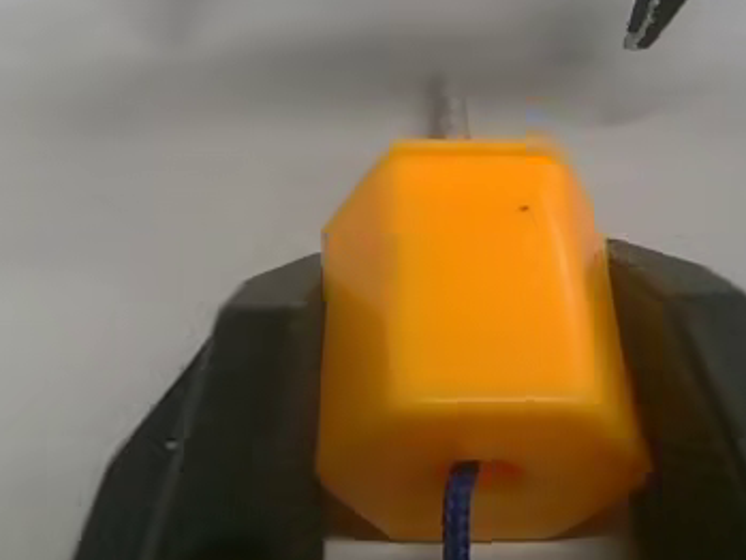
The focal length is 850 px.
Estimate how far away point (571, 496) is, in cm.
7.9
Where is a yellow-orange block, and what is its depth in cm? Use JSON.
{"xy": [471, 347], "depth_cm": 7.4}
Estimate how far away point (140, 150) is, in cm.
12.5
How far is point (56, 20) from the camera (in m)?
0.147
